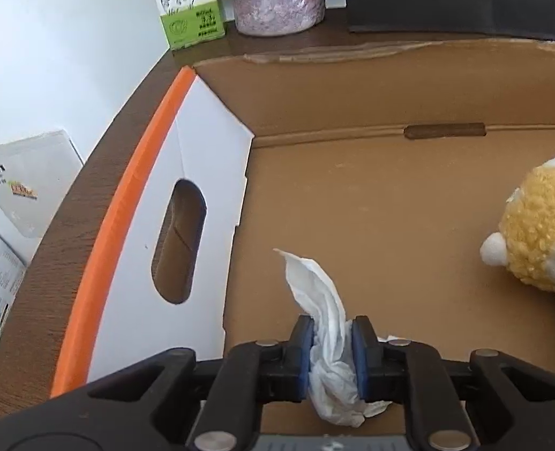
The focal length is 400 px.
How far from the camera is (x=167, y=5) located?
0.410 meters

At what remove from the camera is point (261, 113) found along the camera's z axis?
0.835 ft

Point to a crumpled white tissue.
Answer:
(316, 292)

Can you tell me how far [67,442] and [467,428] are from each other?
0.230 ft

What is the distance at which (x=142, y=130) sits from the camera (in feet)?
1.107

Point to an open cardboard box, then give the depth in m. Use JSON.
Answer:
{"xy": [124, 211], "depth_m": 0.156}

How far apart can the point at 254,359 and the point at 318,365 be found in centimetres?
3.4

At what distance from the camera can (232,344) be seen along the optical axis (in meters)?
0.183

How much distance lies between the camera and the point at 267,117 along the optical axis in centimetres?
25.6

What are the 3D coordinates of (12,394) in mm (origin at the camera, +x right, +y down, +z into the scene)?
(-166, 100, 188)

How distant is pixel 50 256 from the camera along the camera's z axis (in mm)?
256

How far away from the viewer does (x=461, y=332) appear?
16.4cm

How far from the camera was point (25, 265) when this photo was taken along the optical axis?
1.222 m

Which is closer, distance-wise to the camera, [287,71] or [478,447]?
[478,447]

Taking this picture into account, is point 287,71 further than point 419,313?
Yes

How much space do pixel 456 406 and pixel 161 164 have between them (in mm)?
162

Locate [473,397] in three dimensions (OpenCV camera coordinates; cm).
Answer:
(4.6, 4.2, 8.1)

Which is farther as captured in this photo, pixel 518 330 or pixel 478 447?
pixel 518 330

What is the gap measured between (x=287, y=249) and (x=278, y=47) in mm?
275
